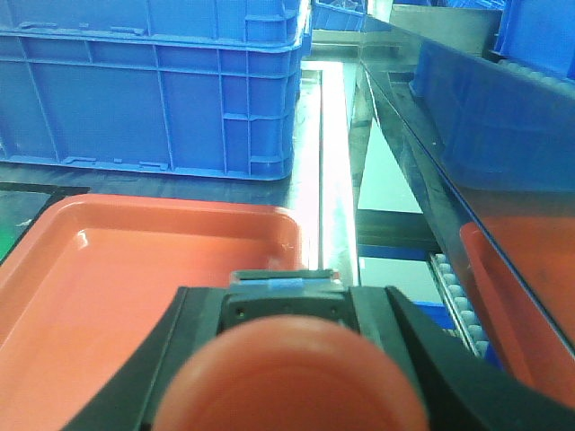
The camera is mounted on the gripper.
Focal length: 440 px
Prompt: Can you tell me which is farther away, the spot at (236, 285) or the spot at (460, 94)?
(a) the spot at (236, 285) (b) the spot at (460, 94)
Response: (b) the spot at (460, 94)

Prompt: Measure the spot at (236, 285) to the spot at (310, 253), straight line.
(a) 0.301 m (b) 0.138 m
Response: (a) 0.301 m

Prompt: Depth of the spot at (310, 253) from the viewer?
(a) 0.641 m (b) 0.277 m (c) 0.421 m (d) 0.976 m
Response: (c) 0.421 m

Prompt: What depth would a depth sensor at the camera report for the spot at (185, 255)?
(a) 0.437 m (b) 1.584 m (c) 0.832 m
Response: (a) 0.437 m

Prompt: How far away does the spot at (84, 119) sit from the point where this was shot?
(a) 0.334 m (b) 0.511 m
Response: (b) 0.511 m

